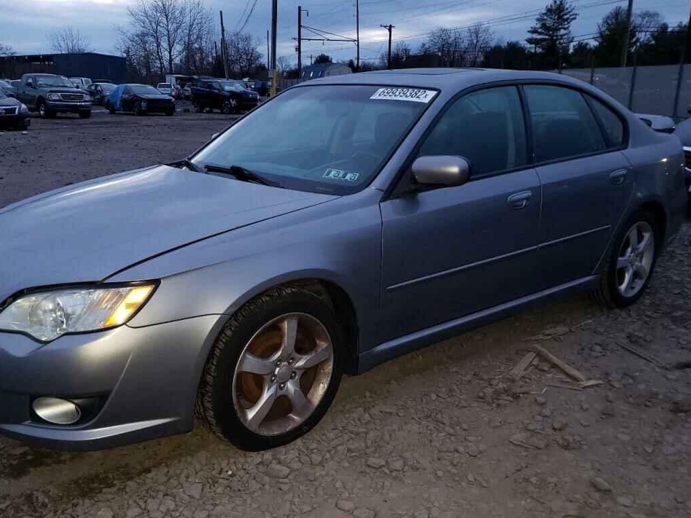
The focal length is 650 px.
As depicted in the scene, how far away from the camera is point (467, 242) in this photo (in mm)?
3357

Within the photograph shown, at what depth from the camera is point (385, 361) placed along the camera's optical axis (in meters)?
3.26

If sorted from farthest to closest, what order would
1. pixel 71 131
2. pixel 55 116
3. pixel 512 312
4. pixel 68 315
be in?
pixel 55 116, pixel 71 131, pixel 512 312, pixel 68 315

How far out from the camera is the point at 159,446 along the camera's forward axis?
9.60 ft

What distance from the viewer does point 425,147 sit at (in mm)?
3268

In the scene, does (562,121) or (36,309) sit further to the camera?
(562,121)

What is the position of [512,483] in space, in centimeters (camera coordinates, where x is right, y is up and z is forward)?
(69, -93, 268)

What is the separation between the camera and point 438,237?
3.23m

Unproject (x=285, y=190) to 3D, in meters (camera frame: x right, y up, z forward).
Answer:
(-0.29, 0.33, 3.15)

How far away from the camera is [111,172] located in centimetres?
1027

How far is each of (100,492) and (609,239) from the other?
10.9 ft

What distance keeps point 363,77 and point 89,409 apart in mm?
2503

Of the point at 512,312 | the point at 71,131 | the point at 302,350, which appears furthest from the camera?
the point at 71,131

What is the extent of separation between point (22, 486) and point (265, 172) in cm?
183

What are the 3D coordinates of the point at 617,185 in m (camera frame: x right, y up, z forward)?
(1.74, 0.47, 4.17)

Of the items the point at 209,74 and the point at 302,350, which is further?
the point at 209,74

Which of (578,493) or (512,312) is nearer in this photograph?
(578,493)

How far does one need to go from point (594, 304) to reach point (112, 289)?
354cm

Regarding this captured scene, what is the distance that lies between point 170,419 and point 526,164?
2392 mm

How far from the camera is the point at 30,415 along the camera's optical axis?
7.94 feet

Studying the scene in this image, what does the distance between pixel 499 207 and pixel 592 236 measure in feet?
3.14

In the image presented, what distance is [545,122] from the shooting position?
391 cm

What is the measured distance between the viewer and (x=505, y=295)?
369cm
